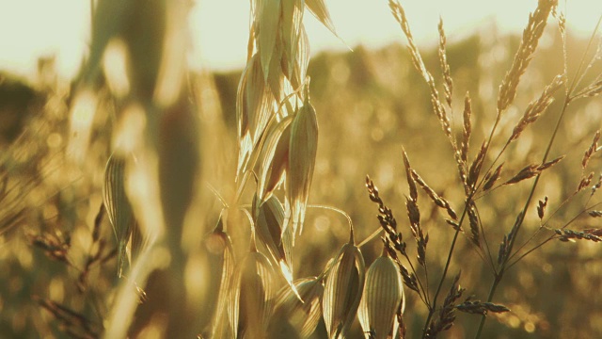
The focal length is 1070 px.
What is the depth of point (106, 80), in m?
0.15
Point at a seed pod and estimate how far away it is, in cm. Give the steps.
Pixel: (301, 162)
Edge pixels: (295, 234), (307, 90)
Size in pixels = √((307 - 295)² + (234 - 90)²) = 144 px
Real size ≈ 2.4 cm
Depth = focal length · real size / size in pixels = 1070 · 2.4 / 144 = 17.8 cm
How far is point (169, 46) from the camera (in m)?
0.15
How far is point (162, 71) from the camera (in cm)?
15.1
